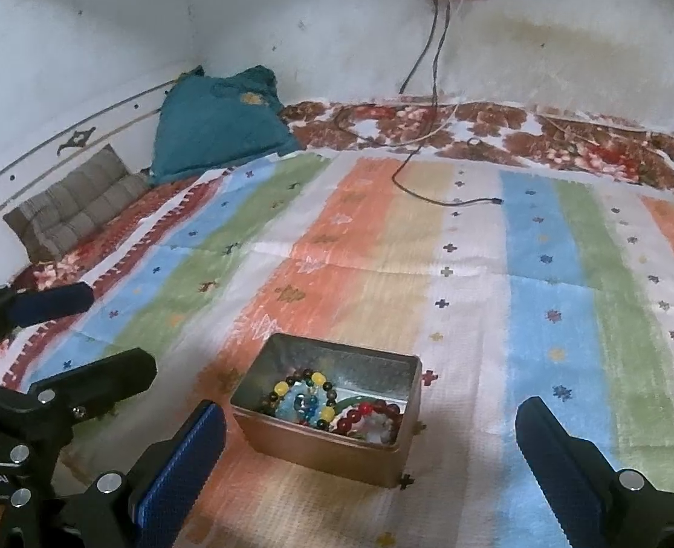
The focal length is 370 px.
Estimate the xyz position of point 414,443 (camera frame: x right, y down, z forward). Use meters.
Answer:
(0.065, 0.145, 0.292)

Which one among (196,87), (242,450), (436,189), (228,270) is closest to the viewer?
(242,450)

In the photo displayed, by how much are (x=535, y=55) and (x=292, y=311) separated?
3.236 feet

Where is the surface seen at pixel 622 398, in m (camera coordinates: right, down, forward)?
(0.288, 0.122, 0.279)

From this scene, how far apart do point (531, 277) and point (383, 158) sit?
0.48 m

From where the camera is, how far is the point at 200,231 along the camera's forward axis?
0.66 m

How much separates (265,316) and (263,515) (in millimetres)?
241

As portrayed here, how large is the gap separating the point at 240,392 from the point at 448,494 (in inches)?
7.39

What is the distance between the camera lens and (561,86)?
841 mm

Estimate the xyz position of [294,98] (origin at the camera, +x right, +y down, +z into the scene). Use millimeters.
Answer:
(-161, -616, 1200)

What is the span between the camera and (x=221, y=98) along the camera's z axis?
1045 millimetres

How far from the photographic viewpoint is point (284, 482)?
0.27m

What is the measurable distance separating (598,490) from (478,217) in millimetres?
567

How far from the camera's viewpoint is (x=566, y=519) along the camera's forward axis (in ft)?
0.21

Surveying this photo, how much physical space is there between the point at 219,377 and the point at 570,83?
1.13 meters

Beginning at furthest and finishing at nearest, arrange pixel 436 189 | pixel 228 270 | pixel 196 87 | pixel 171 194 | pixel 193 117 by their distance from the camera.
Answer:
pixel 196 87
pixel 193 117
pixel 171 194
pixel 436 189
pixel 228 270

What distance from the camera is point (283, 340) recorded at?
13.31 inches

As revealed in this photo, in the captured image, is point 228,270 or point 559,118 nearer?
point 228,270

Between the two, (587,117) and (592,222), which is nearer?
(592,222)

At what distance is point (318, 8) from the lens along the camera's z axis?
0.98 m

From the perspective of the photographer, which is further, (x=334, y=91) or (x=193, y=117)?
(x=334, y=91)

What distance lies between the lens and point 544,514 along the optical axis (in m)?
0.21

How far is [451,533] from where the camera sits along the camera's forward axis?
21.5 cm
